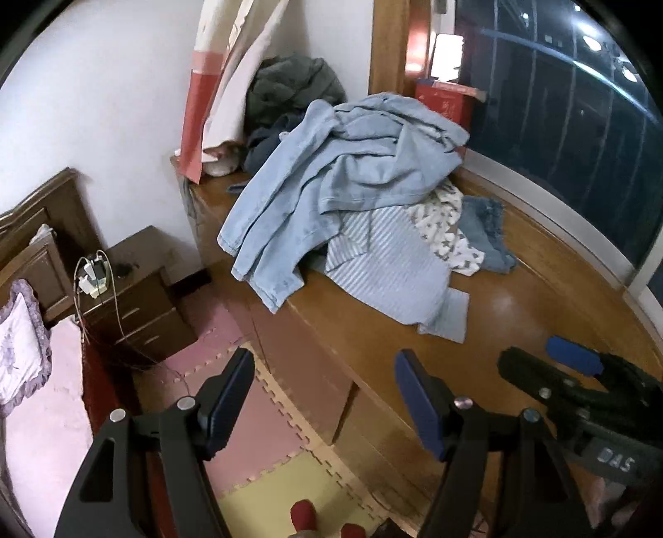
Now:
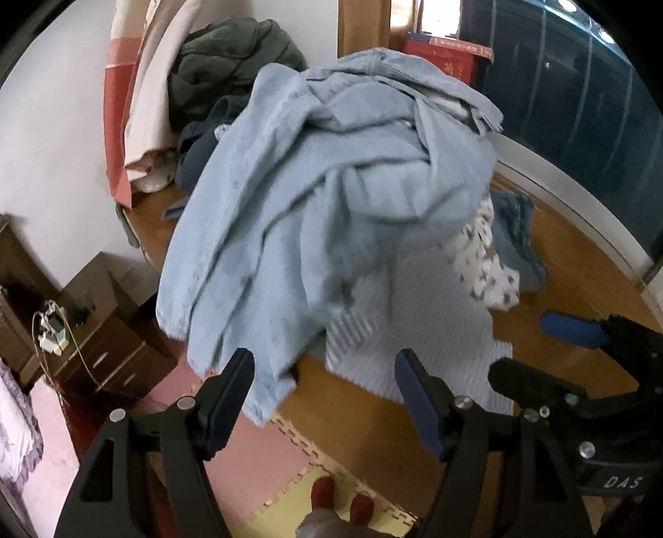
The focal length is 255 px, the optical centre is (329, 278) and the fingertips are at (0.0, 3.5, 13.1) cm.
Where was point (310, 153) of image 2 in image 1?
[330, 148]
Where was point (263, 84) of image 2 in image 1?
[311, 111]
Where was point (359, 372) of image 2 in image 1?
[347, 281]
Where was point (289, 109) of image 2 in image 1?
[323, 125]
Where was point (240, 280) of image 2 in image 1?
[283, 214]
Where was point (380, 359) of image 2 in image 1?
[361, 274]
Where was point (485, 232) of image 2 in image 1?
[450, 215]
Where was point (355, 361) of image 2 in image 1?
[345, 272]
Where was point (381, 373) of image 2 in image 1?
[362, 284]
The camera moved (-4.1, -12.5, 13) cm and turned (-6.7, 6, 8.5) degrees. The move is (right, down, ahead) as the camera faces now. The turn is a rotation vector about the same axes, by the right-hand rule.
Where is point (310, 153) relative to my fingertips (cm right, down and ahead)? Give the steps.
Match in image 1: (330, 148)
Lens distortion: too large to triangulate
Depth ≈ 18.6 cm
Right of the camera ≈ -1.5 cm
Down from the camera ≈ -10.0 cm
Offset = (right, down, depth) - fingertips = (-1.5, -10.0, 18.6) - (0.0, 3.5, 13.1) = (-1.5, -13.5, 5.5) cm
If I closed now, would that point be between the fingertips? no
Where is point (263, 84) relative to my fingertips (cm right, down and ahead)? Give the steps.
Match in image 1: (311, 111)
Lens distortion: too large to triangulate
Depth ≈ 17.8 cm
Right of the camera ≈ -6.1 cm
Down from the camera ≈ -17.9 cm
Offset = (right, down, depth) - fingertips = (-6.1, -17.9, 17.8) - (0.0, 3.5, 13.1) = (-6.1, -21.4, 4.7) cm
If I closed now, would that point be between the fingertips? no
